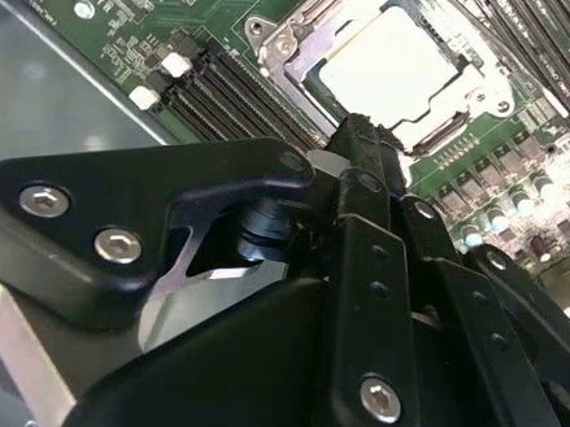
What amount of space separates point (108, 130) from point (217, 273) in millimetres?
126

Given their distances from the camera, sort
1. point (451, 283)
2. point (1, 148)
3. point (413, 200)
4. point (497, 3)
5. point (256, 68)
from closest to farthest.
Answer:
point (451, 283)
point (413, 200)
point (1, 148)
point (497, 3)
point (256, 68)

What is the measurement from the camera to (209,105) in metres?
0.223

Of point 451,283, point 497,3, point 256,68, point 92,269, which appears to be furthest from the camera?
point 256,68

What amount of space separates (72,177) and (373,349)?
5.0cm

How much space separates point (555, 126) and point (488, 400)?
7.07 inches

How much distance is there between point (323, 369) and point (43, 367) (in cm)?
3.5

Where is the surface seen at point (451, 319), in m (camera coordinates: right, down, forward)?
(0.028, 0.018, 0.087)

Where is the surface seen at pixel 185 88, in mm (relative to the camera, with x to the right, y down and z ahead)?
(-42, -53, 218)

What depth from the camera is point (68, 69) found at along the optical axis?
212mm

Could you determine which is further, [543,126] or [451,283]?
[543,126]

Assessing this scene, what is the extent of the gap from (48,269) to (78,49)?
0.179 meters

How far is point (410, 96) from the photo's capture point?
206mm

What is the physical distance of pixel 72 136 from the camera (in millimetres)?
192

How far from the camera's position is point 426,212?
123 millimetres

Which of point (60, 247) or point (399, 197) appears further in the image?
point (399, 197)

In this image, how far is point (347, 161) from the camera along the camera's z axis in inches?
5.35

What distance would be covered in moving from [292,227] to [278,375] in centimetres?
4.7

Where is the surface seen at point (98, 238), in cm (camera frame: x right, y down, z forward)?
(-2.5, 0.3, 7.2)

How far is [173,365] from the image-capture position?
0.064 meters

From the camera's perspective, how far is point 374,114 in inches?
8.32

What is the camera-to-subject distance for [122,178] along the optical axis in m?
0.084
